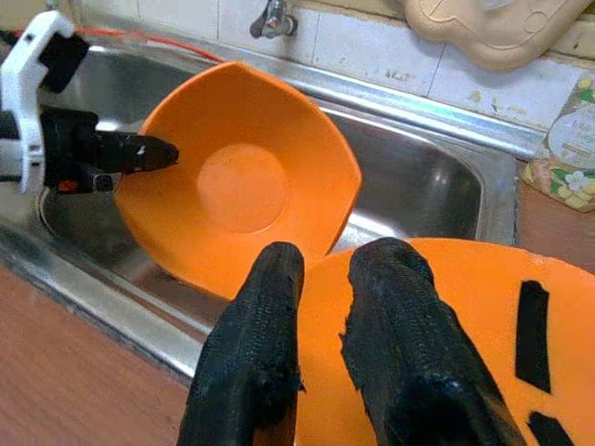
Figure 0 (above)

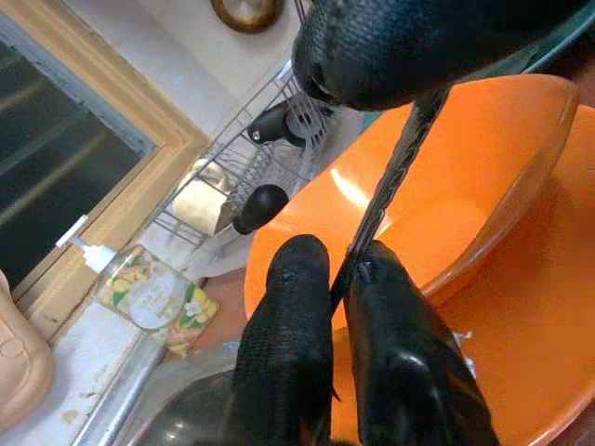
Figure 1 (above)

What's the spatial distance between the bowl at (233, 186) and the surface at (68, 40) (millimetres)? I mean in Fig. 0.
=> Roughly 167 millimetres.
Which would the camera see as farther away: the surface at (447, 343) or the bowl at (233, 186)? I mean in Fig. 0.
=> The bowl at (233, 186) is farther.
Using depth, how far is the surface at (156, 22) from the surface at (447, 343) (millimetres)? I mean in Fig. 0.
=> About 815 millimetres, straight-line.
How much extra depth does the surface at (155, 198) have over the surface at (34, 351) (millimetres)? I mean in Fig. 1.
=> Just about 210 millimetres.
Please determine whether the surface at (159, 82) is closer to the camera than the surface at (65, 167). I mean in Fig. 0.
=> nope
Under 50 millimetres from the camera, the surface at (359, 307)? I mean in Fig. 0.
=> nope
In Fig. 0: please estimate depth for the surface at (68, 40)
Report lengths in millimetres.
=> 254 millimetres.
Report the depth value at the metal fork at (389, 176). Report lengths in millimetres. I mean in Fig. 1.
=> Its depth is about 79 millimetres.
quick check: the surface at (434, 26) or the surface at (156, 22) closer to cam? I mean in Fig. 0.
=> The closer one is the surface at (434, 26).
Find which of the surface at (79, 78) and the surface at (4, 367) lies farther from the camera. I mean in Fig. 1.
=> The surface at (79, 78) is further.
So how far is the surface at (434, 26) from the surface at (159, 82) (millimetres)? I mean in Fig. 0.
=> The distance is about 445 millimetres.
